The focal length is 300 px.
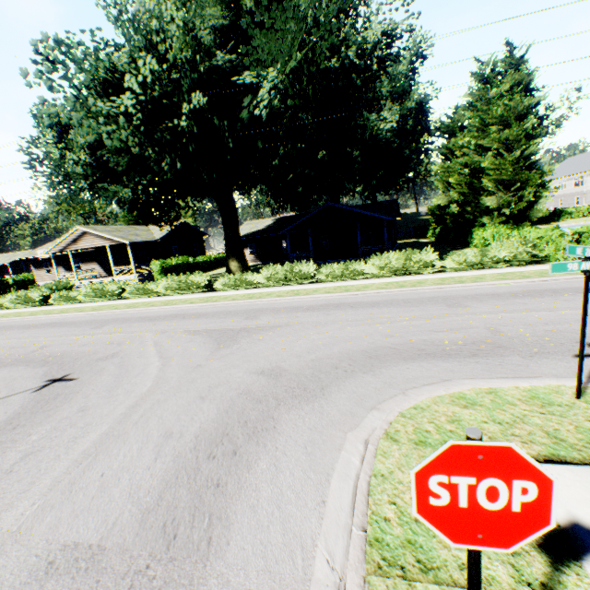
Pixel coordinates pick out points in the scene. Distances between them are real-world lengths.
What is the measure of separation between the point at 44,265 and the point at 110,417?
44.7 metres

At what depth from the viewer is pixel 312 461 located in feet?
14.2

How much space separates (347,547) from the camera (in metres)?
3.13

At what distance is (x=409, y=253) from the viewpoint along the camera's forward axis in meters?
17.7

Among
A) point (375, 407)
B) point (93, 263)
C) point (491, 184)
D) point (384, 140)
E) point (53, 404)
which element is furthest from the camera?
point (93, 263)

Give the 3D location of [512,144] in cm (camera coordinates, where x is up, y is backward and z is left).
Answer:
(1224, -2395, -1763)

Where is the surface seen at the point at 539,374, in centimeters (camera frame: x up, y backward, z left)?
(-158, -585, -485)

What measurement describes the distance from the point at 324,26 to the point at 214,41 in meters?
9.52

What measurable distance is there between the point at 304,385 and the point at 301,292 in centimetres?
991

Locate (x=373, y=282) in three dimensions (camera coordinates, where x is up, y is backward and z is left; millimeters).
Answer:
(696, -16500, -4409)

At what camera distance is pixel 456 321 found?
9242mm

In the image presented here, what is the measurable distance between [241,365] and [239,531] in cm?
463

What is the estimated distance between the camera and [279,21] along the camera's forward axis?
12.9m

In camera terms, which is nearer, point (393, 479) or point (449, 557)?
point (449, 557)

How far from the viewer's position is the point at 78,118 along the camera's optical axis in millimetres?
15539

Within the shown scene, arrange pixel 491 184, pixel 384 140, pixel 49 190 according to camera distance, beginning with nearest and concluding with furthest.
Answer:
pixel 49 190
pixel 491 184
pixel 384 140

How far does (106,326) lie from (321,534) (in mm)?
14621

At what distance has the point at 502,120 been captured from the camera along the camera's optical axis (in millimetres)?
23703

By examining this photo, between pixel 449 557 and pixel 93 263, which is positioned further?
pixel 93 263

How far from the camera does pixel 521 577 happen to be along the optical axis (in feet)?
8.55

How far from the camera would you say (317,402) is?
579 cm

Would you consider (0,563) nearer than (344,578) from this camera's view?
No

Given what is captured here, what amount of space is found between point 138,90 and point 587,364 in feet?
61.9
